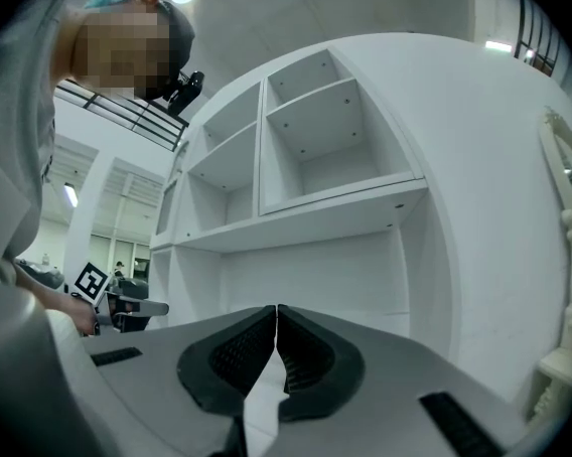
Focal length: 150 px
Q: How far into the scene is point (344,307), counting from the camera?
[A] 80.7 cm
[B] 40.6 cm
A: [B] 40.6 cm
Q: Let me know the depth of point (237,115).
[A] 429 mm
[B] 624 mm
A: [B] 624 mm
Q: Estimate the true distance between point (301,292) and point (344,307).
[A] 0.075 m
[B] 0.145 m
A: [B] 0.145 m
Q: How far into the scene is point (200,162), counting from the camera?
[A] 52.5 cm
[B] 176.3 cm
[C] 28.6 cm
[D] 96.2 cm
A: [A] 52.5 cm
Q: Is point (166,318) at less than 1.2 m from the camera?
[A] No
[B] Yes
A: [B] Yes
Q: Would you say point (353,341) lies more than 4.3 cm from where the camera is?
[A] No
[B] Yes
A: [B] Yes
